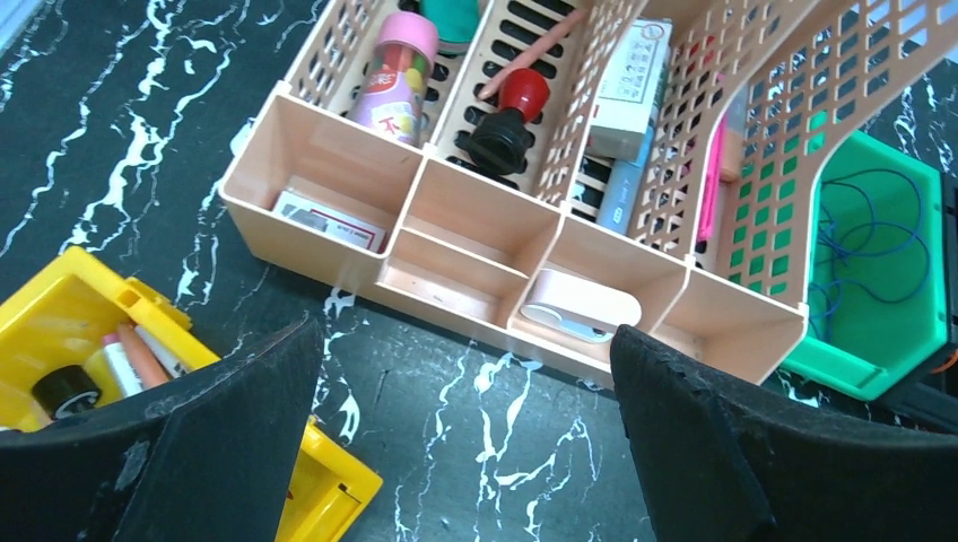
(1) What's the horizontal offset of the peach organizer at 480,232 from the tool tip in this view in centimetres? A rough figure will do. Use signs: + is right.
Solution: 1
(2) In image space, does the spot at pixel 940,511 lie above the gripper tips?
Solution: no
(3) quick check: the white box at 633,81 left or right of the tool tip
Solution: right
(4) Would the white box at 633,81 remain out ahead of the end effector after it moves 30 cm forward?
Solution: no
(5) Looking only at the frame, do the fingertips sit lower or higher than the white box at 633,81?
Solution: lower
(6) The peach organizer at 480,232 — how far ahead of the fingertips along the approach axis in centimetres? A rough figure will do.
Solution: 14
